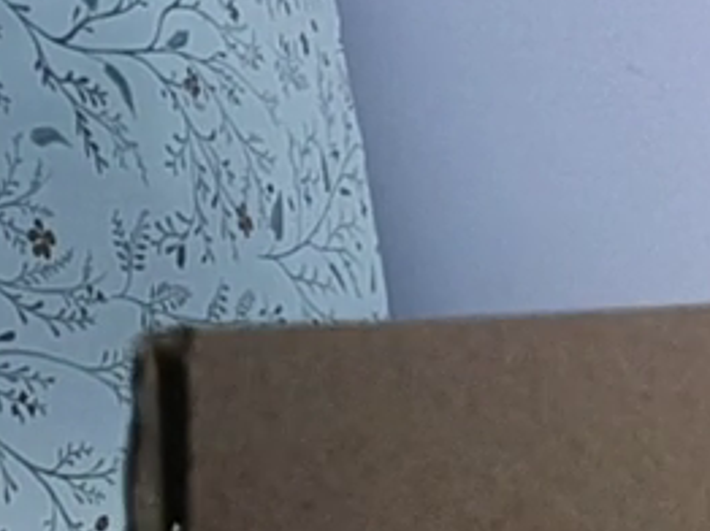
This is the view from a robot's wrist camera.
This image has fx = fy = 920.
Which is the far one, the point at column 467, row 304 or the point at column 93, row 220? Farther: the point at column 467, row 304
Kindly provide the distance between the point at column 90, row 348 and the point at column 394, row 453. Give it in mm. I get 274 mm.
checking depth order, the point at column 44, row 128 or the point at column 394, row 453 nearer the camera? The closer one is the point at column 394, row 453.
how far behind the point at column 1, row 302, depth-wise, is the point at column 321, row 158 (mm)? My estimate is 350 mm.
